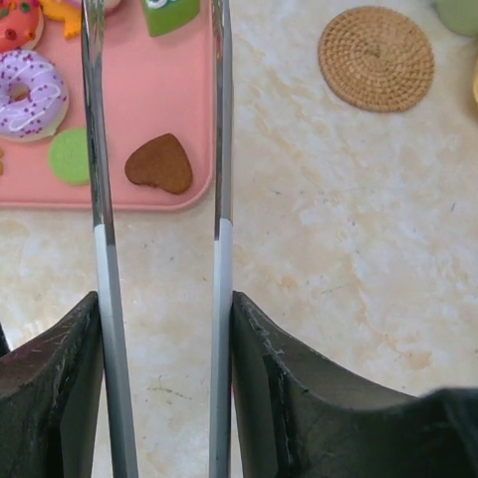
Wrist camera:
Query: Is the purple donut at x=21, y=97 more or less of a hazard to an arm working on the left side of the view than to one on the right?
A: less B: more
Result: B
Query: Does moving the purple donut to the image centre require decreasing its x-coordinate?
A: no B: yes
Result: A
